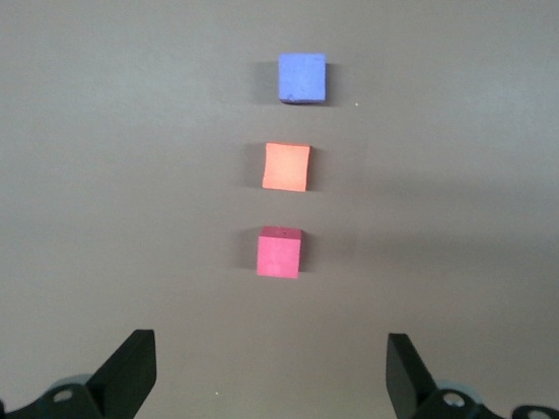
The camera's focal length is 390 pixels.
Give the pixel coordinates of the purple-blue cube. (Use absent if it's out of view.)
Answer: [301, 77]
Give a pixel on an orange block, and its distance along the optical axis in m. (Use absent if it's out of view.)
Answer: [285, 166], 0.541 m
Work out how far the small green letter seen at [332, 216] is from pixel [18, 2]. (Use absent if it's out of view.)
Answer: absent
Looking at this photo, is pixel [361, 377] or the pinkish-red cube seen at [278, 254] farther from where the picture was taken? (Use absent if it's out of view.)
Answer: Pixel [361, 377].
